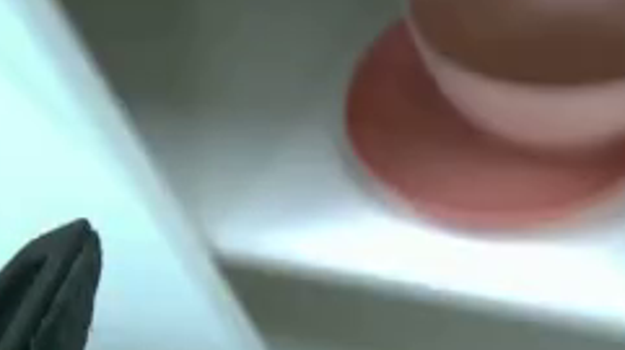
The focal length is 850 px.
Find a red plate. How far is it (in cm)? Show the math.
Pixel: (517, 167)
Opposite edges: (346, 102), (622, 186)
Span in pixels = √((622 - 346)² + (186 - 102)²) = 288 px
Real span ≈ 14.5 cm
Distance from the camera = focal length × real span / span in pixels = 850 × 14.5 / 288 = 42.8 cm
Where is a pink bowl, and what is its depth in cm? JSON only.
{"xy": [574, 3], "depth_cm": 41.7}
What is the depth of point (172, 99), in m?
0.483
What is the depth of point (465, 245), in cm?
39.6
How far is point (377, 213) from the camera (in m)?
0.415
